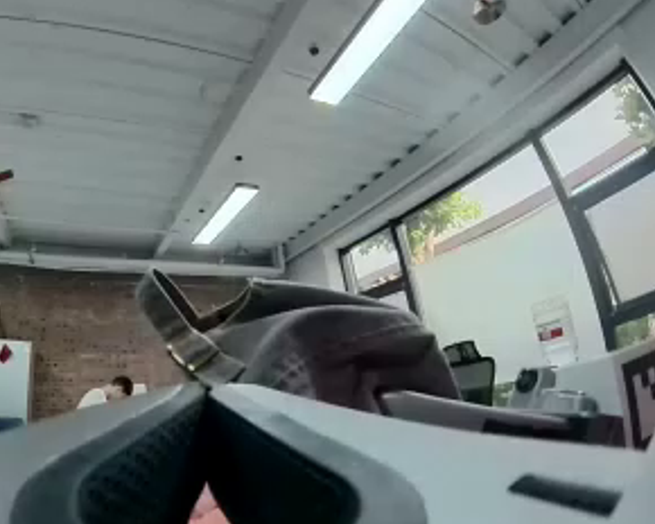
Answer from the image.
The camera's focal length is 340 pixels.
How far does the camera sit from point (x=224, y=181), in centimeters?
301 centimeters, roughly.
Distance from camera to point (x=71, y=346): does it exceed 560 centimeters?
nope
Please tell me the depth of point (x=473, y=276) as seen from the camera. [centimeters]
That's 342 centimeters.
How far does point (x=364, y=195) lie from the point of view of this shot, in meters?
Somewhere near 3.75 meters.
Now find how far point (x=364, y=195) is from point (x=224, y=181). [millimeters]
Straight line: 1535 millimeters.
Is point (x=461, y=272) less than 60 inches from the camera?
nope
